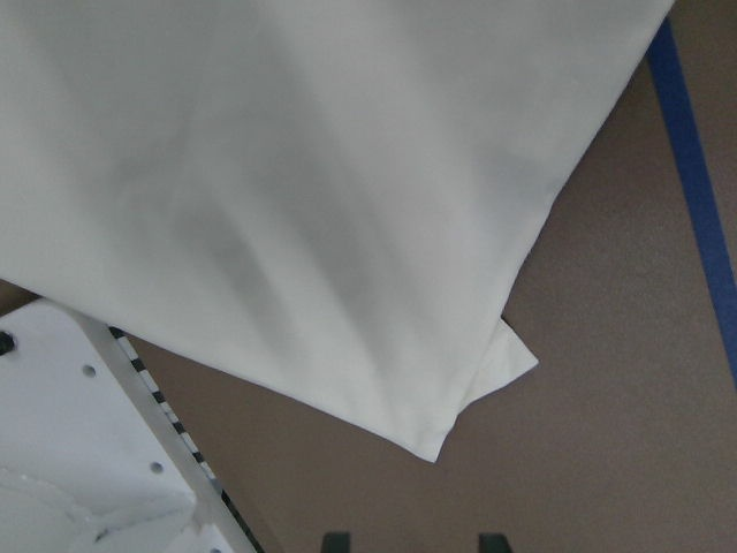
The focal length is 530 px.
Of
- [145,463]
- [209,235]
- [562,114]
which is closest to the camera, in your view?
[562,114]

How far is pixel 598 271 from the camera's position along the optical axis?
20.8 cm

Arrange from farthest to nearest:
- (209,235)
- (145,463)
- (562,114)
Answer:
(145,463), (209,235), (562,114)

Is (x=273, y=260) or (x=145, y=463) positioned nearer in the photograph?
(x=273, y=260)

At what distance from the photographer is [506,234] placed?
0.667 ft

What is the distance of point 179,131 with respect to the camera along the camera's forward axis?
0.20 metres

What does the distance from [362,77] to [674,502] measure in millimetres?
229

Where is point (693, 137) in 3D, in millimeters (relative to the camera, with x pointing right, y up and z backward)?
(115, 49, -188)

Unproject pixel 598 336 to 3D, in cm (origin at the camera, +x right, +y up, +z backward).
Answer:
(9.3, -2.5, -21.7)

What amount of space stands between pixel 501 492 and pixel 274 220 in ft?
0.53

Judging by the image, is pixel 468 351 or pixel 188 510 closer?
pixel 468 351

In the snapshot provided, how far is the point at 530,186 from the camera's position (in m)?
0.20

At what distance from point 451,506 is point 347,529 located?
0.05m

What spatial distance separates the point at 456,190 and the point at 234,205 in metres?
0.09

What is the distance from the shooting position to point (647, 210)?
19.9 cm

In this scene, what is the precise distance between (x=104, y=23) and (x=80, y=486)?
8.11 inches

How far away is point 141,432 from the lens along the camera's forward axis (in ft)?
0.78

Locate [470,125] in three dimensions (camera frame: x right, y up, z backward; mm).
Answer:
(36, 54, -190)

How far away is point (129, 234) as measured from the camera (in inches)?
8.42

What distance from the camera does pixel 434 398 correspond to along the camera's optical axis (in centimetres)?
23.0

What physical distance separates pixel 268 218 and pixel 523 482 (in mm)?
165

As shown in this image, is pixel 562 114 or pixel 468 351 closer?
pixel 562 114

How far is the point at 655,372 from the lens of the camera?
22.0 cm
